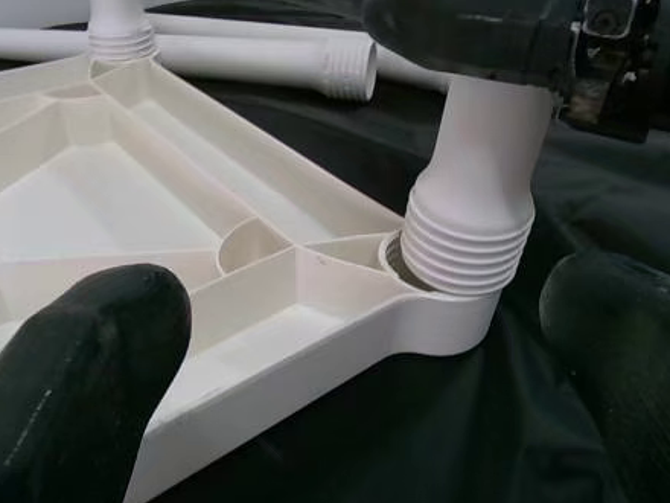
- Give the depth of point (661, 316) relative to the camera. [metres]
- approximately 0.075 m
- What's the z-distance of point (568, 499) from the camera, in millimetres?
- approximately 192 mm
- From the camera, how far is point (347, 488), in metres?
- approximately 0.192 m
